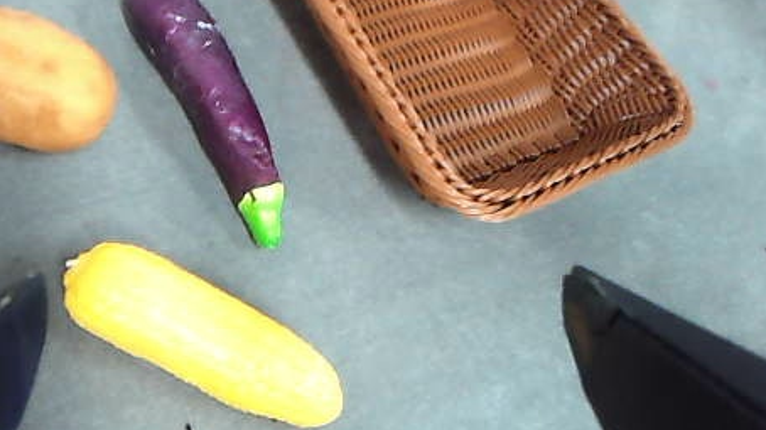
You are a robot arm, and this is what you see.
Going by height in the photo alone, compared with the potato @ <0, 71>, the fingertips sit lower.
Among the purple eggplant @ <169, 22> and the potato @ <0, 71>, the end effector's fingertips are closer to the potato.
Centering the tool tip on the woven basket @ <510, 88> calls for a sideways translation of 0.132 metres right.
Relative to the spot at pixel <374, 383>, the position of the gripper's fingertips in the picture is higher.
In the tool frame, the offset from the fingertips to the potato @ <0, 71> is 0.139 metres left, 0.020 metres down and 0.222 metres forward.
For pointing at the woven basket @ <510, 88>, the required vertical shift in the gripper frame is down.
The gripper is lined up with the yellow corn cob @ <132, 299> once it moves 0.074 metres left and 0.104 metres down.
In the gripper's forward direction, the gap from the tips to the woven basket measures 0.367 metres.
